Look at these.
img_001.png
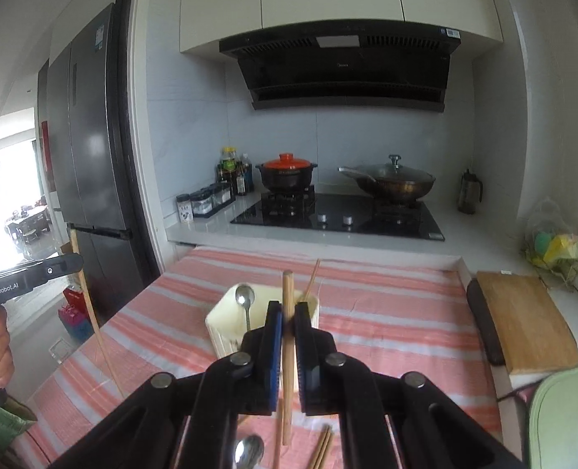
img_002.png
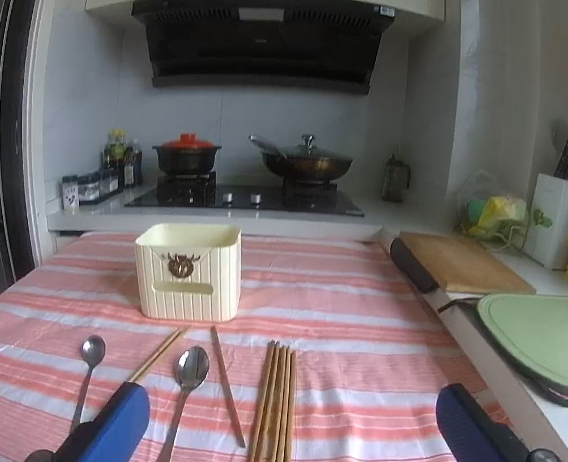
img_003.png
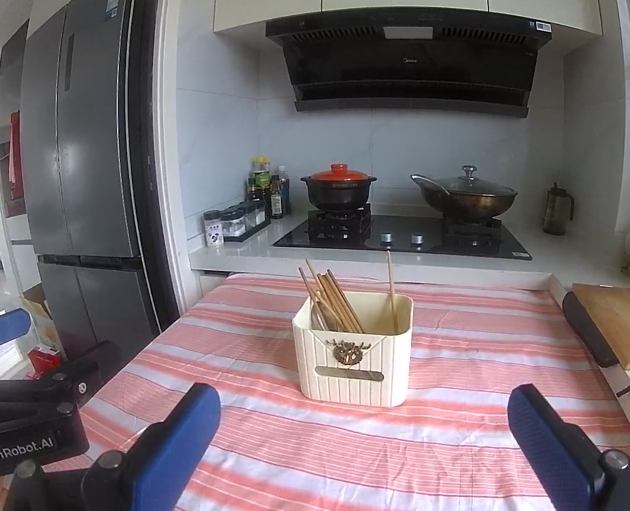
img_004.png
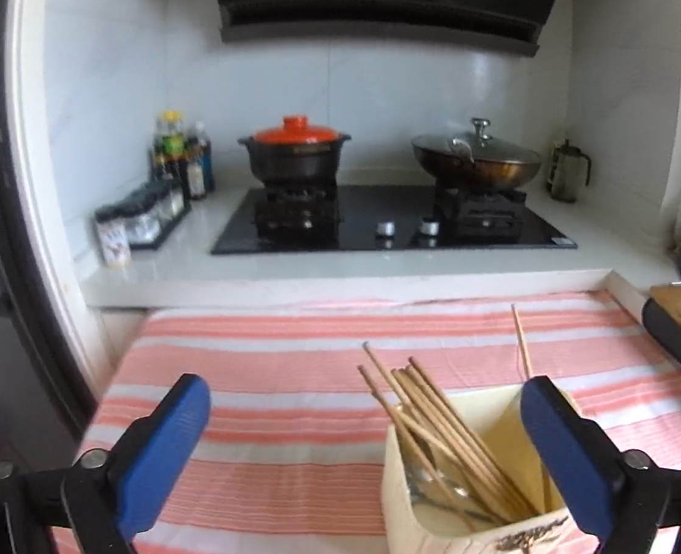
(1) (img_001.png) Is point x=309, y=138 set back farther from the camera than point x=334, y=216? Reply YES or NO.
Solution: YES
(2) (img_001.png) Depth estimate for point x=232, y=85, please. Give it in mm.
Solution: 1181
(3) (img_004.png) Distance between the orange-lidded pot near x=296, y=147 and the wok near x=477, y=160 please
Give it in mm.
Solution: 363
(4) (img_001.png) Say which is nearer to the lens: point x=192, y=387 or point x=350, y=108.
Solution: point x=192, y=387
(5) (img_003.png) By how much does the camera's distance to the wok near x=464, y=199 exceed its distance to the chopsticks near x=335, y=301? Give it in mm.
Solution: 373
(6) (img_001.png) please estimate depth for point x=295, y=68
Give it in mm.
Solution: 910
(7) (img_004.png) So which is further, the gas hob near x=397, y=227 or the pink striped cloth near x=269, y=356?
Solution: gas hob
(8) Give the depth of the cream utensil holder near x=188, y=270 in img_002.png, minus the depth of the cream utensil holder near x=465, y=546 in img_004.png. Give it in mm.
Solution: 317
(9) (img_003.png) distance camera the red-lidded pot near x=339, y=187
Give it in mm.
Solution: 1085
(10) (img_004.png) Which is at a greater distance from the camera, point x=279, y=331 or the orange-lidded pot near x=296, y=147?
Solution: orange-lidded pot near x=296, y=147
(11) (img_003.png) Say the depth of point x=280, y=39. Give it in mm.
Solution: 995
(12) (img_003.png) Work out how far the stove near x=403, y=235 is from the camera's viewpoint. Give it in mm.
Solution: 1072
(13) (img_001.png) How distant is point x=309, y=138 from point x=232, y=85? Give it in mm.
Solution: 520
